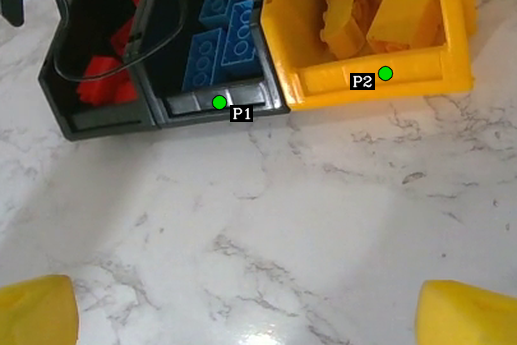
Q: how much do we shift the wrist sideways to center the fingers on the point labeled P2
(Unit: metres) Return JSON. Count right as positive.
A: {"right_m": 0.085}
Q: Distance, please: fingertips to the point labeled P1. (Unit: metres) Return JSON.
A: {"estimate_m": 0.290}
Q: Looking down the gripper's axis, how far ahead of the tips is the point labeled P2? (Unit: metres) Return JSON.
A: {"estimate_m": 0.224}
